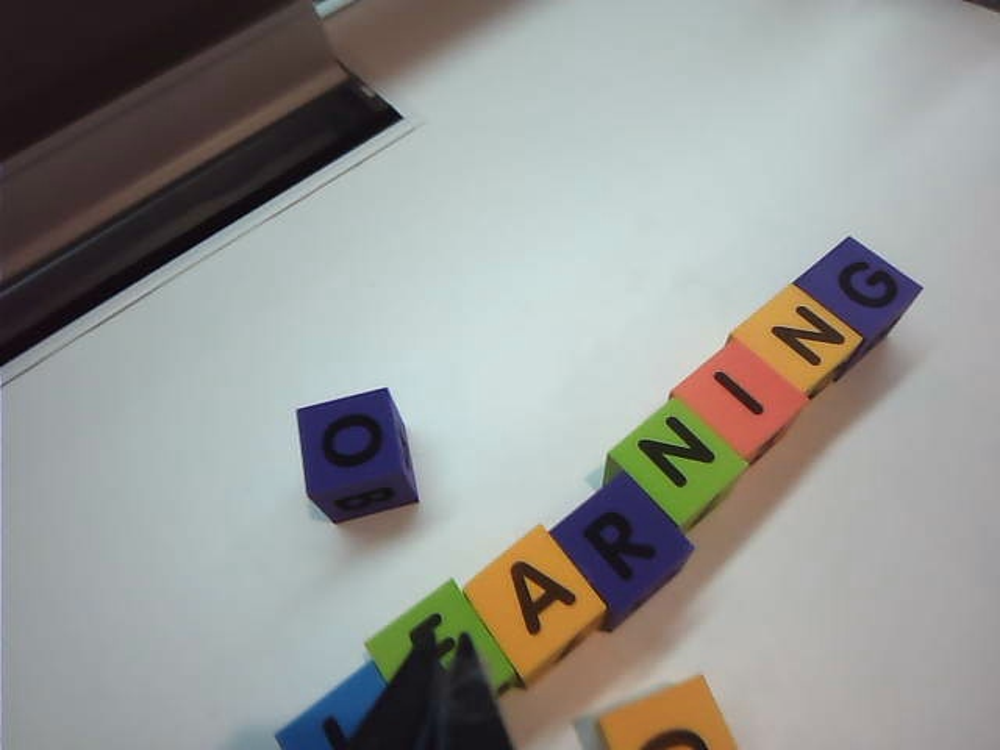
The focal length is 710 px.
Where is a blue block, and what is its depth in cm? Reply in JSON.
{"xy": [349, 702], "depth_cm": 30.8}
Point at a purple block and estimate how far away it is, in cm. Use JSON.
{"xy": [355, 452], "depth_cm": 36.5}
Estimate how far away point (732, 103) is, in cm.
52.0
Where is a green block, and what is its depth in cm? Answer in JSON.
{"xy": [675, 457], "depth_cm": 32.9}
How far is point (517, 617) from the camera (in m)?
0.310
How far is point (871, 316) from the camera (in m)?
0.360
